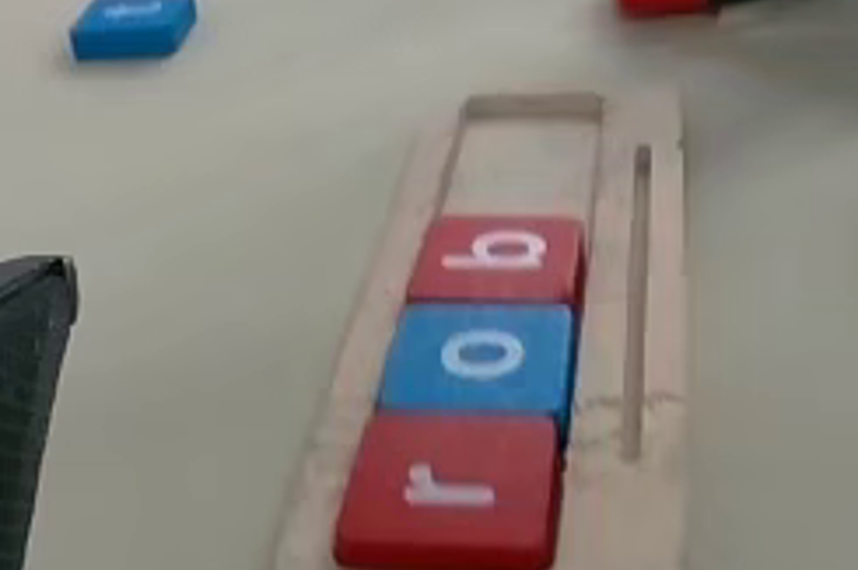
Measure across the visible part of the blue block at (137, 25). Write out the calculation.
True span ≈ 3.7 cm
Endpoints: (70, 29), (193, 22)
Span in the image = √((193 - 70)² + (29 - 22)²) = 123 px
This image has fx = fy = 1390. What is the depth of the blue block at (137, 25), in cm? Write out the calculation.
Depth = focal length · true span / span in the image = 1390 · 3.7 / 123 = 41.8 cm
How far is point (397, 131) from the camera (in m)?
0.36
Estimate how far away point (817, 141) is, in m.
0.33
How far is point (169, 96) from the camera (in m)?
0.39
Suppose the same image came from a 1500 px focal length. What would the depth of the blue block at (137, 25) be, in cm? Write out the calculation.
Depth = focal length · true span / span in the image = 1500 · 3.7 / 123 = 45.1 cm
